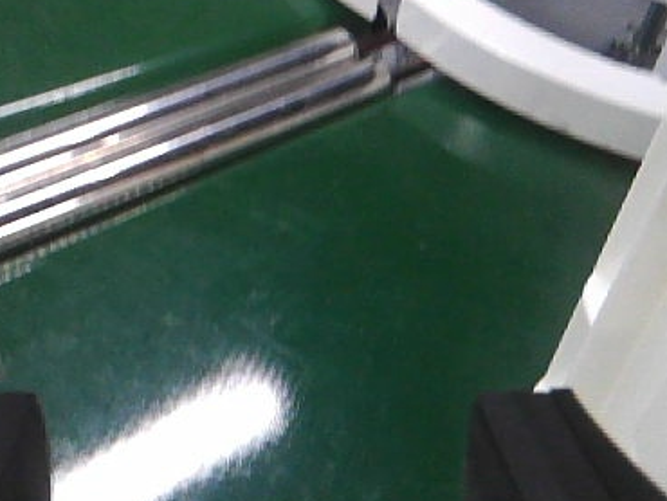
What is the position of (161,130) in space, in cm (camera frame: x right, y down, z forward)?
(-10.4, -7.3, 53.1)

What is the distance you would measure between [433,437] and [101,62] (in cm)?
33.2

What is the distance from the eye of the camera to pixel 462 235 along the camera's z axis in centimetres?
49.1

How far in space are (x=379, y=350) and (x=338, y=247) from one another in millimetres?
70

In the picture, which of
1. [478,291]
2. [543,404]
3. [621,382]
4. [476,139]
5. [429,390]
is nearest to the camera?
[543,404]

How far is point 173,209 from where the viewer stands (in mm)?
485

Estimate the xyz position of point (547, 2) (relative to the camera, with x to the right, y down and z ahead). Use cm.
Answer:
(24.6, -28.8, 105.8)

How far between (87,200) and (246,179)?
90 mm

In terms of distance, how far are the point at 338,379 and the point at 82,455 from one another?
12.0 centimetres

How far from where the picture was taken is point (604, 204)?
515mm

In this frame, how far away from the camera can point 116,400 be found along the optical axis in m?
0.40

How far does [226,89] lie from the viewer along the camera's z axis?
22.24 inches

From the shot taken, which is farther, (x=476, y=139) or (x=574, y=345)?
(x=476, y=139)

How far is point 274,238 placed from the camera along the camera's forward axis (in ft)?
1.56

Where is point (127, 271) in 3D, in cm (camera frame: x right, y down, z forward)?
(-10.6, 1.1, 45.0)

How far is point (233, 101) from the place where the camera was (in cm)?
55.7

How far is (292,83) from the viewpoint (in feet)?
1.88

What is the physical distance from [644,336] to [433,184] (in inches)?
8.16

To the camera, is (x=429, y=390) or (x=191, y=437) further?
(x=429, y=390)

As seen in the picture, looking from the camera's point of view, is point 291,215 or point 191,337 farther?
point 291,215

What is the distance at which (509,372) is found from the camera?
1.409 feet

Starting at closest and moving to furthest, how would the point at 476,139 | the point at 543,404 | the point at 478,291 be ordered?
the point at 543,404, the point at 478,291, the point at 476,139

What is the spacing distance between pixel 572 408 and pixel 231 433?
299 mm
